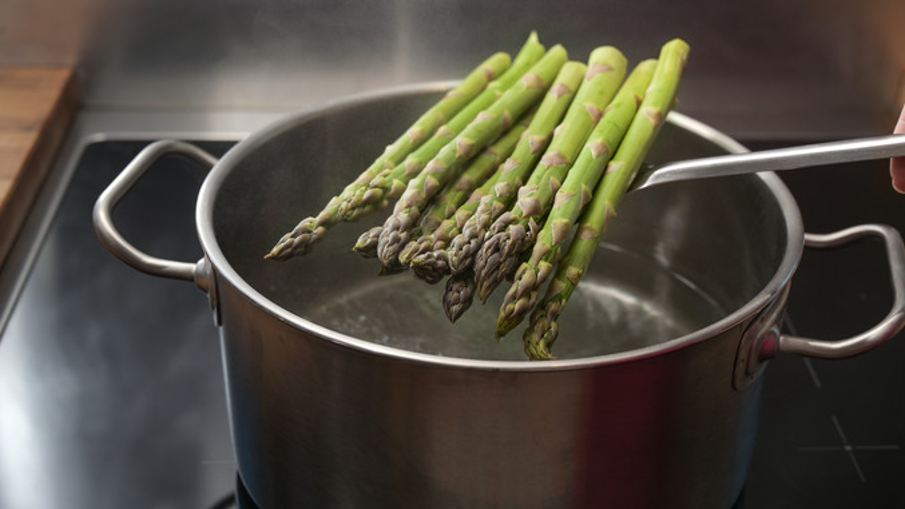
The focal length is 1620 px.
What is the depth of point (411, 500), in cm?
55.4
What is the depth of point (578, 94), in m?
0.693
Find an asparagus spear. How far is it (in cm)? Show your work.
Location: (606, 201)
Endpoints: (528, 356), (683, 43)
Size in pixels = √((683 - 528)² + (356 - 43)²) = 349 px
True size ≈ 13.8 cm
Distance = focal length × true size / size in pixels = 1620 × 13.8 / 349 = 64.1 cm
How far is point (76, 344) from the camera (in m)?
0.694
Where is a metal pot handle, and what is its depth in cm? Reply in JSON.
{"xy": [854, 345], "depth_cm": 58.0}
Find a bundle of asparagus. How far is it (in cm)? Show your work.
Location: (511, 181)
Endpoints: (266, 257), (687, 48)
Size in pixels = √((687 - 266)² + (257 - 48)²) = 470 px
True size ≈ 19.0 cm
Distance = focal length × true size / size in pixels = 1620 × 19.0 / 470 = 65.5 cm
